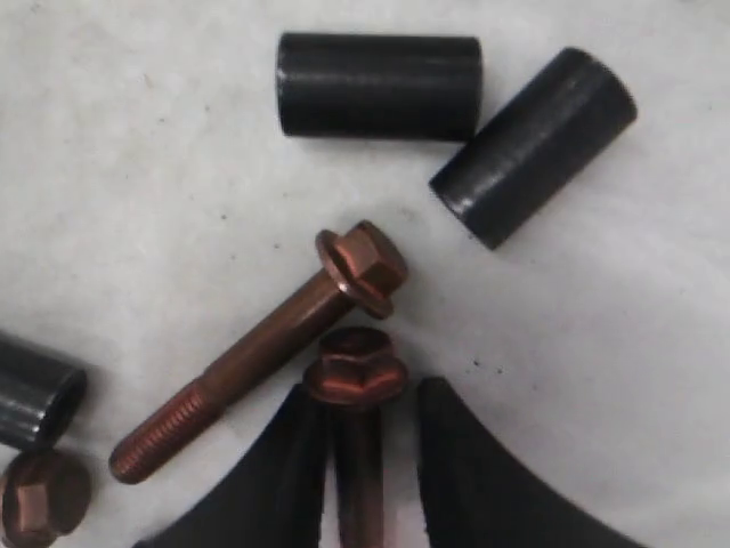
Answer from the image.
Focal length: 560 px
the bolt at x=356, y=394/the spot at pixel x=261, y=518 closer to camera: the spot at pixel x=261, y=518
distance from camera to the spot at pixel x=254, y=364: 11 cm
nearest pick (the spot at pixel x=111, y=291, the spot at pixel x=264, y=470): the spot at pixel x=264, y=470
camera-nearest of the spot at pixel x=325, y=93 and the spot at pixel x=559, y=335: the spot at pixel x=325, y=93
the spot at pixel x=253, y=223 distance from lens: 11 cm
